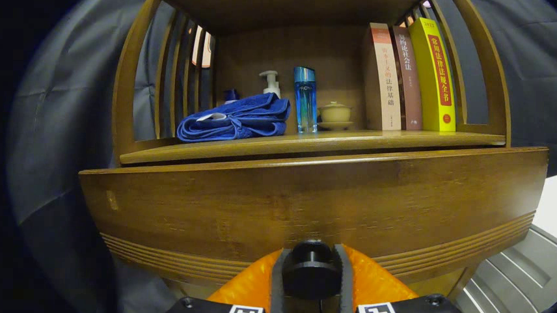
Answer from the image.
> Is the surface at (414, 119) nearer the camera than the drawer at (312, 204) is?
no
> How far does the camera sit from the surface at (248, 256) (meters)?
0.15
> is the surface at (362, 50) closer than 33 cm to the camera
no
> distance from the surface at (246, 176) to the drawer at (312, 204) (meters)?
0.05
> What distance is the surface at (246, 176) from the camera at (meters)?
0.15
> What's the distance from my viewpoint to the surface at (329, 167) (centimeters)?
14
